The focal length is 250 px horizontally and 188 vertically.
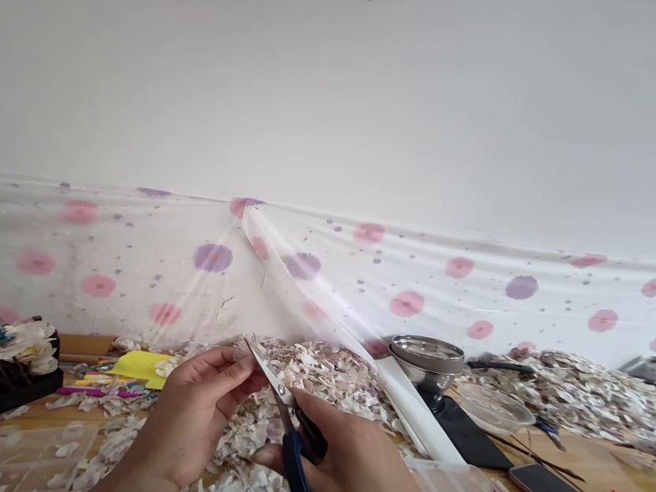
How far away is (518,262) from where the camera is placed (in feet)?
2.714

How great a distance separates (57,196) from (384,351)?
94.6 centimetres

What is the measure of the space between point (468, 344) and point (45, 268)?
1.163 metres

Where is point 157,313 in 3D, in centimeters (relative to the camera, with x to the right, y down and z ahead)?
(-42.0, 22.4, 52.6)

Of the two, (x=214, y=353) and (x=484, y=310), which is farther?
(x=484, y=310)

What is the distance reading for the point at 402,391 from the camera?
0.552m

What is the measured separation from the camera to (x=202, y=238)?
1.754ft

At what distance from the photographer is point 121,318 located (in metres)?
0.505

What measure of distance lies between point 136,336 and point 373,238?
2.254ft

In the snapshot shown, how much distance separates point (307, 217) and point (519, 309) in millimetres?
721

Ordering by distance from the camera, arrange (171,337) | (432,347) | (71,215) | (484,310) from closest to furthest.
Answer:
(71,215) < (171,337) < (432,347) < (484,310)

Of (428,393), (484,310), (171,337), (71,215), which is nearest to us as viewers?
(71,215)

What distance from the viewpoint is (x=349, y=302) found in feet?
2.218

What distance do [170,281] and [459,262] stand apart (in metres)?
0.754

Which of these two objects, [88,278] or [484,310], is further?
[484,310]

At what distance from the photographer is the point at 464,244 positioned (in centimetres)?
74.6

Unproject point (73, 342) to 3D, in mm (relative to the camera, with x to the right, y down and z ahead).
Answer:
(-606, 310, 454)

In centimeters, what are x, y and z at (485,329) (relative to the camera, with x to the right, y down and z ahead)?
(43.9, 32.4, 82.9)

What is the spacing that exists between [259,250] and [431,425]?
553 millimetres

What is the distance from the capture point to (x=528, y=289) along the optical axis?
2.798 ft

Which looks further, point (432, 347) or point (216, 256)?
point (432, 347)

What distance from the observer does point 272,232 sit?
0.580m

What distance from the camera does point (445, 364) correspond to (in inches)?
24.37
